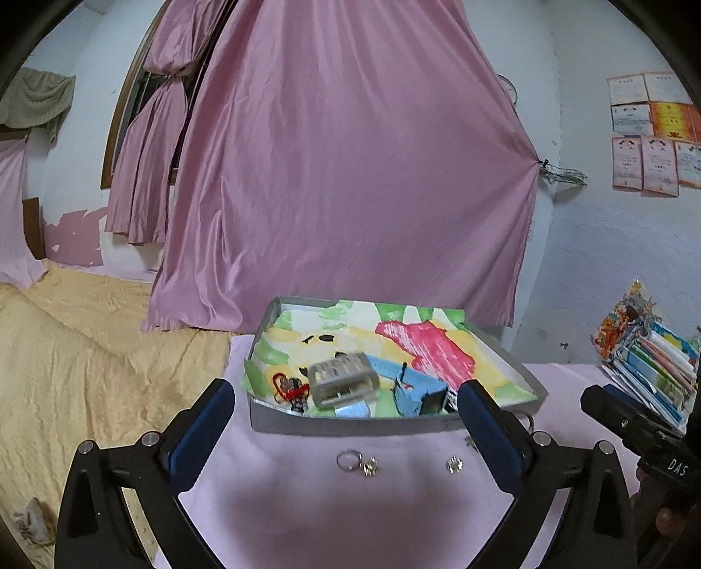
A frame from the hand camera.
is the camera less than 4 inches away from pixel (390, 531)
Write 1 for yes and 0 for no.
0
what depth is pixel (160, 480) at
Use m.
~0.045 meters
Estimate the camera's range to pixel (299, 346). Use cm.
~34.4 centimeters
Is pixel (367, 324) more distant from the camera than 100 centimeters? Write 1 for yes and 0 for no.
0
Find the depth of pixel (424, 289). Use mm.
~1108 millimeters
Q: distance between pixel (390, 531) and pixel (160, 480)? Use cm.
~16.4 centimeters
